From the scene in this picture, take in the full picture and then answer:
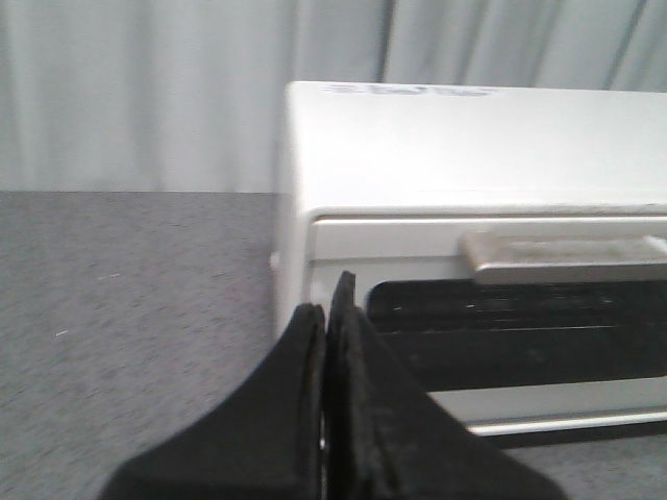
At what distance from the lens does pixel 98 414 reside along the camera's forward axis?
0.369m

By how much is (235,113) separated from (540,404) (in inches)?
17.80

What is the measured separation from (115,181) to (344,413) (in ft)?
2.055

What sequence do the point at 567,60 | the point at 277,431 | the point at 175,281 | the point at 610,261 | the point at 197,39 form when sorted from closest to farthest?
1. the point at 277,431
2. the point at 610,261
3. the point at 175,281
4. the point at 197,39
5. the point at 567,60

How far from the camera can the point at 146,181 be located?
64.7 centimetres

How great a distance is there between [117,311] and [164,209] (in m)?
0.185

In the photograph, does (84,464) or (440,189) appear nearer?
(440,189)

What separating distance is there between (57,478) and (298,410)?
33.3cm

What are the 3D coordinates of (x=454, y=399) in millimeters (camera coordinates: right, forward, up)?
(81, 346, -116)

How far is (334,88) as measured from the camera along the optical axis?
15.90 inches

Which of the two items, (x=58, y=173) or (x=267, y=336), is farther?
(x=58, y=173)

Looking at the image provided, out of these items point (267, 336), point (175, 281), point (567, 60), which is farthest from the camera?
point (567, 60)

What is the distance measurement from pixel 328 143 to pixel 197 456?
255 millimetres

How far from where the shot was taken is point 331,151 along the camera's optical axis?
0.292 meters

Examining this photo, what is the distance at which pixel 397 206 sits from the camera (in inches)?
9.63

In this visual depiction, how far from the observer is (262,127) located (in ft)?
2.064

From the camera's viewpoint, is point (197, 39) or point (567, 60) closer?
point (197, 39)

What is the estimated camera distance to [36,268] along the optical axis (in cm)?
50.6

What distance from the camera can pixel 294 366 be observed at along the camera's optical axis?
8.9 centimetres

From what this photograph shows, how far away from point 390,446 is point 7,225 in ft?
2.042

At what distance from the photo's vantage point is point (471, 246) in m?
0.247

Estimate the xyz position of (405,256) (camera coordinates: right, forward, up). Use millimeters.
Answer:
(36, 259, -15)

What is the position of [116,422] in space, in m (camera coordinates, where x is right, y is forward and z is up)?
(-0.154, 0.364, -0.138)
